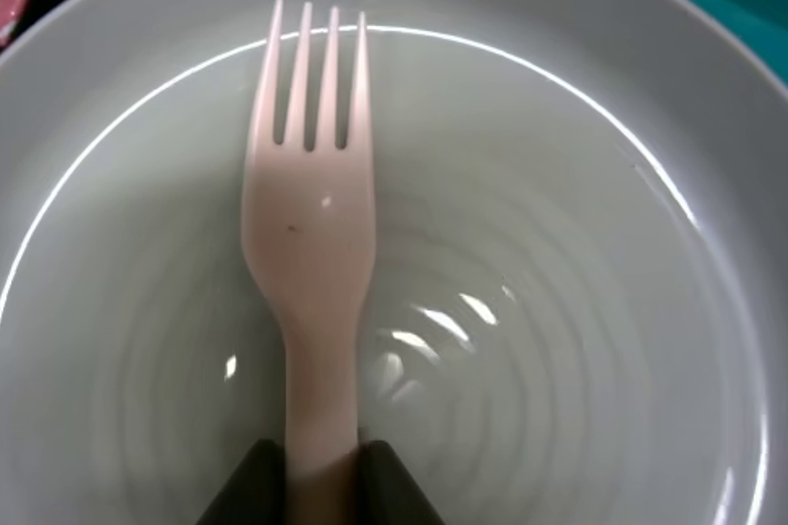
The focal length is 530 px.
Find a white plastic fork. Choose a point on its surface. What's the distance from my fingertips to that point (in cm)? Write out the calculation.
Where the fingertips would meet: pixel (317, 469), depth ≈ 9.5 cm
White plastic fork: pixel (309, 179), depth ≈ 10.3 cm
Forward = object depth - fingertip depth = 10.3 - 9.5 = 0.8 cm
Right of the fingertips ≈ -0.2 cm
Down from the fingertips ≈ -5.3 cm
Distance = √(forward² + right² + down²) = √(0.8² + (-0.2)² + (-5.3)²) = 5.4 cm
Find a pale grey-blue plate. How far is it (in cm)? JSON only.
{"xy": [584, 311], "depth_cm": 10.8}
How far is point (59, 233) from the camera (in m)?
0.105
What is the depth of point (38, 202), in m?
0.104
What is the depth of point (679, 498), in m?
0.106
